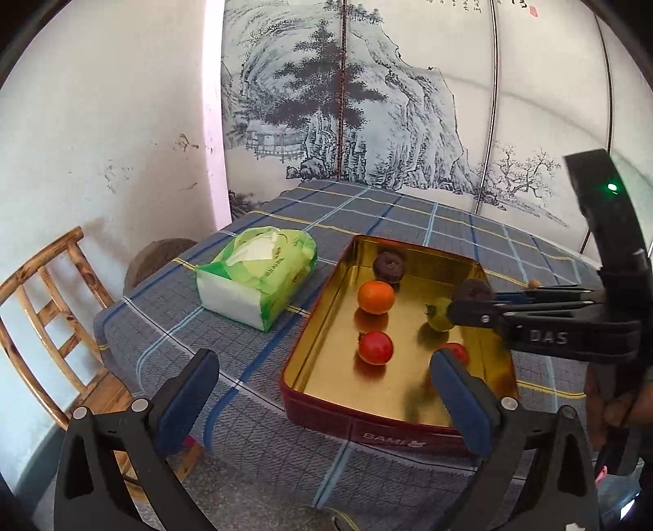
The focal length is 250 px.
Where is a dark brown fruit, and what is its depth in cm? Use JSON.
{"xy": [388, 268], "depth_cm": 30.5}
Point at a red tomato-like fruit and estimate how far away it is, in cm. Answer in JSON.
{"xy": [375, 347], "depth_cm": 20.1}
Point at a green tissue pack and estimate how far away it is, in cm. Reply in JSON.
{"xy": [255, 275], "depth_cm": 23.0}
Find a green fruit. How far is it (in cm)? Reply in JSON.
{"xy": [436, 312], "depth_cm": 23.5}
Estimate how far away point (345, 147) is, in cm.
75.5
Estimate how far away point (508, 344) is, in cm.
9.6
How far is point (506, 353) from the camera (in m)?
0.165
